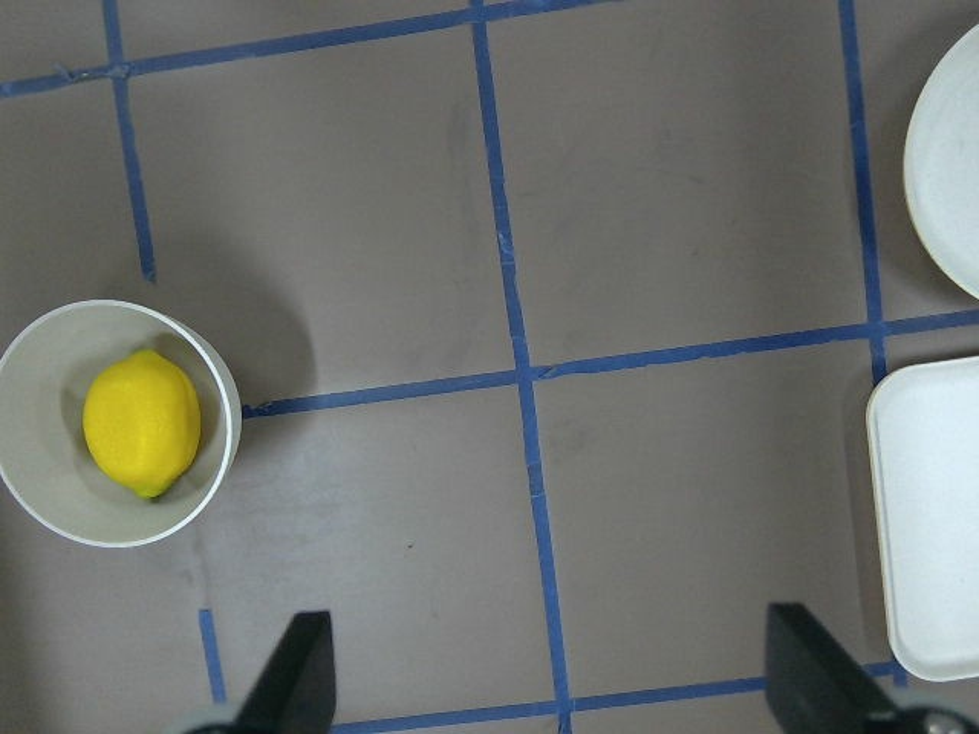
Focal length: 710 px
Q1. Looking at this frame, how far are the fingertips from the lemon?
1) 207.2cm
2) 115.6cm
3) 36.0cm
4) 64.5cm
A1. 3) 36.0cm

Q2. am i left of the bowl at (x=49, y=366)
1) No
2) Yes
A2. 1) No

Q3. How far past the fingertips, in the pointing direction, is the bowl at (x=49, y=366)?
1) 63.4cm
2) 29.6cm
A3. 2) 29.6cm

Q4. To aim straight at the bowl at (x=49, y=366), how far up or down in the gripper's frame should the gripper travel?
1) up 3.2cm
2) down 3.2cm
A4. 1) up 3.2cm

